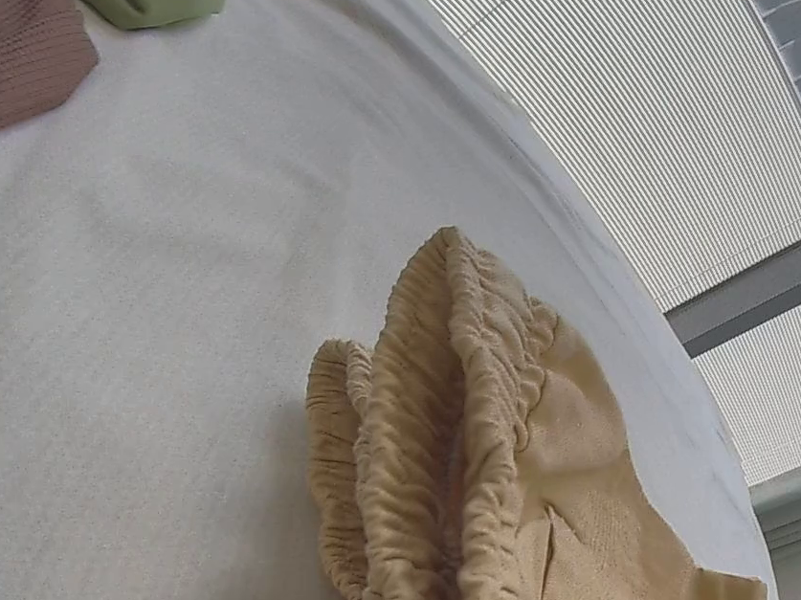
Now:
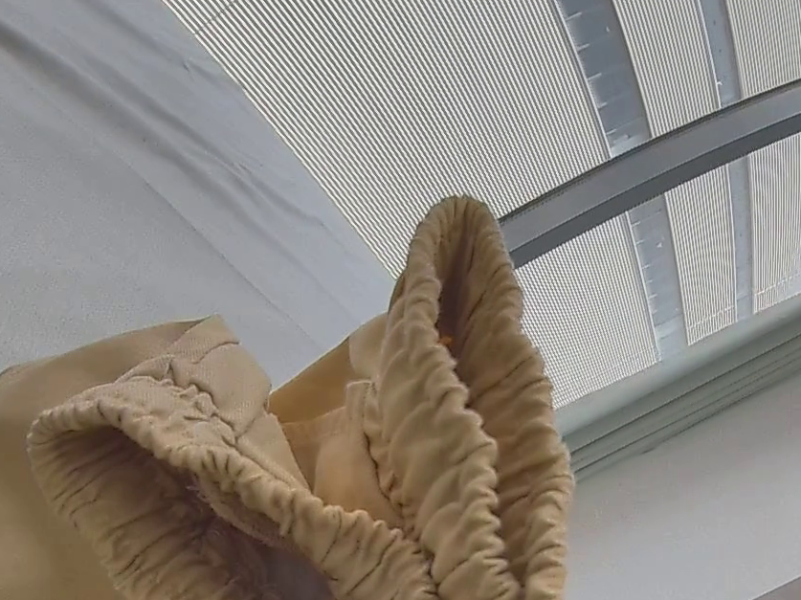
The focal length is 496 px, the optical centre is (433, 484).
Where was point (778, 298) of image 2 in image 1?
out of view
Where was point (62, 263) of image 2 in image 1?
[505, 262]
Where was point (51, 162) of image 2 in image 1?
[465, 164]
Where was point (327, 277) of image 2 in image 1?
[631, 312]
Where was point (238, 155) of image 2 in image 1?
[554, 187]
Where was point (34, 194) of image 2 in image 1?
[467, 191]
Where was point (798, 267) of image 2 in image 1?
out of view
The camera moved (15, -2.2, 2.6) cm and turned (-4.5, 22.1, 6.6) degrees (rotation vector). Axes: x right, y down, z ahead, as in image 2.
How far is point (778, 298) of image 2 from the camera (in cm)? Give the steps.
Match in image 1: out of view, so can't triangulate
Estimated depth ≈ 166.3 cm
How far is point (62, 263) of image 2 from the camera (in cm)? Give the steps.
Match in image 1: (505, 262)
Lens distortion: too large to triangulate
Estimated depth ≈ 25.2 cm
